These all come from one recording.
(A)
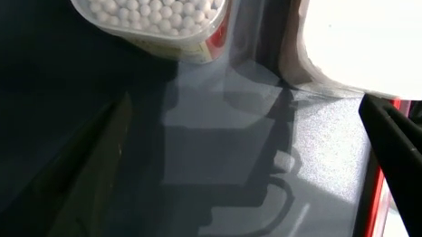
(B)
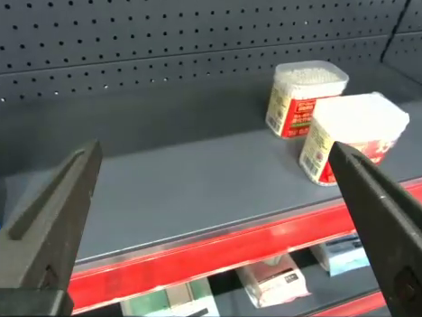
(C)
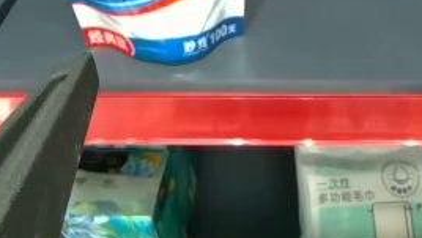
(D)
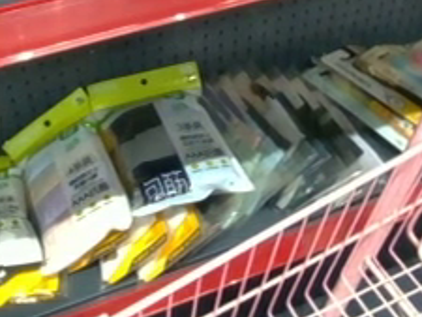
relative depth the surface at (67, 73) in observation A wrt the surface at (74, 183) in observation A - 11.6 centimeters
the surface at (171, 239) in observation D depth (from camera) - 77.7 centimeters
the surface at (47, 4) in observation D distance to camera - 43.0 centimeters
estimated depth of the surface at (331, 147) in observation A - 19.4 centimeters
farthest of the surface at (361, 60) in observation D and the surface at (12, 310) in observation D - the surface at (361, 60) in observation D
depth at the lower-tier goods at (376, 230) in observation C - 62.2 centimeters
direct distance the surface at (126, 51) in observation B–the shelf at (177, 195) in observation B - 24.5 centimeters
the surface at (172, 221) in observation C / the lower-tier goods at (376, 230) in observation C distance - 24.9 centimeters
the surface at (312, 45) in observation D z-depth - 100.5 centimeters
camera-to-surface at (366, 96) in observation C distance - 34.2 centimeters
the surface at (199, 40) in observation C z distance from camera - 36.9 centimeters
